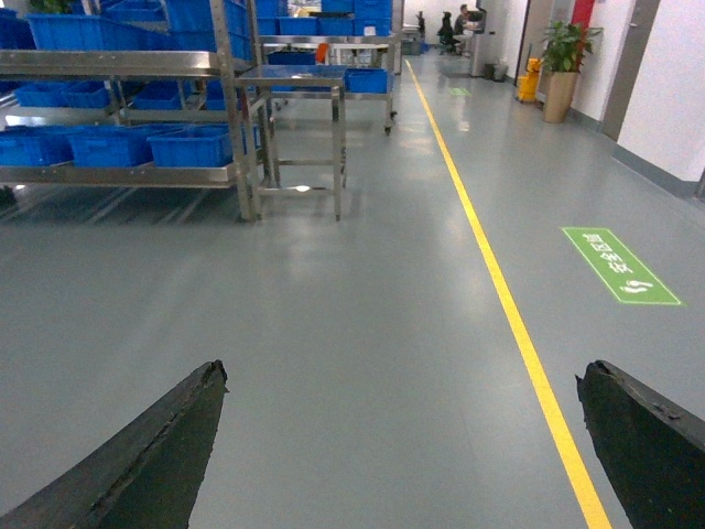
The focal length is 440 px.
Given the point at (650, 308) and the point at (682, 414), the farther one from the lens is the point at (650, 308).
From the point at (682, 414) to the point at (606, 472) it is 0.02 meters.
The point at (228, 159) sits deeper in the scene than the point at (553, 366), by 0.91 meters.
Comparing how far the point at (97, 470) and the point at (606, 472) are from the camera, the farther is the point at (606, 472).
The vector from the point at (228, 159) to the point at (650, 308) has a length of 2.20 meters.
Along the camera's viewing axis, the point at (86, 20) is 2.04 meters out.
